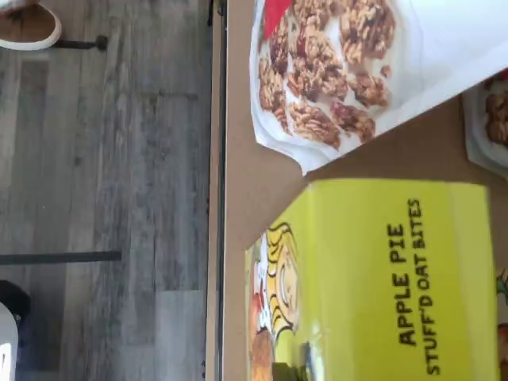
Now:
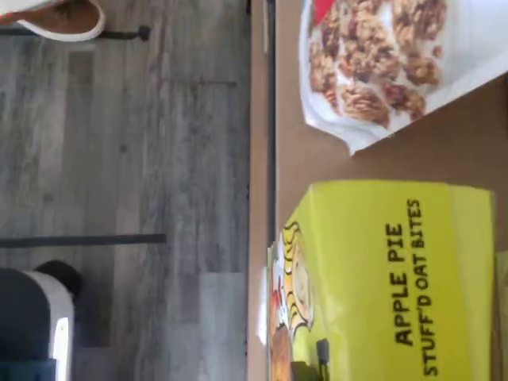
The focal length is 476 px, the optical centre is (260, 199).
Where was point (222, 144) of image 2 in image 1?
[182, 158]
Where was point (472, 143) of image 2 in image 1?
[426, 164]
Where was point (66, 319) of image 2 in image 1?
[8, 345]
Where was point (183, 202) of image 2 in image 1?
[140, 217]
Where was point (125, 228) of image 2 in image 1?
[78, 245]
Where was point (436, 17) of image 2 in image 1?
[384, 34]
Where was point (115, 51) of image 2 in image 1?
[71, 61]
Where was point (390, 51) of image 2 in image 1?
[338, 70]
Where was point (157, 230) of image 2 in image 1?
[112, 247]
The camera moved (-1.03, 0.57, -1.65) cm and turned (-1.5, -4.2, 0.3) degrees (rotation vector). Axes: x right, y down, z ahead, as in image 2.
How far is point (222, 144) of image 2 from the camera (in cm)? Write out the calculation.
Same point in image 1: (182, 158)
Lens distortion: small
With the camera's turn undone = (182, 158) rotated by (1.5, 4.2, -0.3) degrees = (217, 146)
Parallax in x = 217 − 222 = -5 px, too small to triangulate
Depth ≈ 105.0 cm
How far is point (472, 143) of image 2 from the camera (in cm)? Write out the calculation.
Same point in image 1: (426, 164)
Lens distortion: small
With the camera's turn undone = (426, 164) rotated by (1.5, 4.2, -0.3) degrees = (466, 149)
Parallax in x = 466 − 472 = -6 px, too small to triangulate
Depth ≈ 30.1 cm
